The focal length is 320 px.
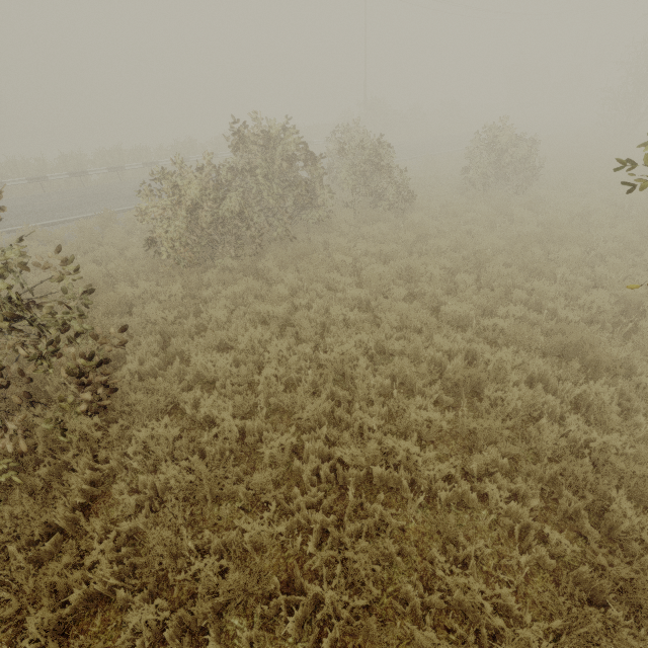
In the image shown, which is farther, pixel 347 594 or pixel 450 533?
pixel 450 533

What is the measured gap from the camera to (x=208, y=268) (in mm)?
9680

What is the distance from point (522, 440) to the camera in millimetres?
4664

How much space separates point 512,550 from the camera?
11.7ft

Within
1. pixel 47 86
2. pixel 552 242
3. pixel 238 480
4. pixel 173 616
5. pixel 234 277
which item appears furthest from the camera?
pixel 47 86

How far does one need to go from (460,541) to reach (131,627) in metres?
3.28

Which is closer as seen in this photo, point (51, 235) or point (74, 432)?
point (74, 432)

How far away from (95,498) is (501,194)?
14705mm

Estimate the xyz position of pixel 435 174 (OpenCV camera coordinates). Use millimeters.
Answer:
(5628, -7512, 16297)

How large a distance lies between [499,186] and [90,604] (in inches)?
710

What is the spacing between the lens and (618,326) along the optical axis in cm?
671

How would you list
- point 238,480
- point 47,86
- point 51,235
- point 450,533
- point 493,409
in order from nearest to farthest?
point 450,533
point 238,480
point 493,409
point 51,235
point 47,86

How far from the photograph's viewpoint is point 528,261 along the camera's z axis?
841 cm

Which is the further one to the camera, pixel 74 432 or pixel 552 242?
pixel 552 242

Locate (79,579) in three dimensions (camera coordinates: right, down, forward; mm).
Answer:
(-2476, 2589, 3281)

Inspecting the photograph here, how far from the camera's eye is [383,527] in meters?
3.80

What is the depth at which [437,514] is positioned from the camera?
11.7ft

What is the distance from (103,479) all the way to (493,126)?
17.4 meters

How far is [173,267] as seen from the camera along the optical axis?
9797 mm

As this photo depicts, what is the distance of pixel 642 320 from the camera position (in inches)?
242
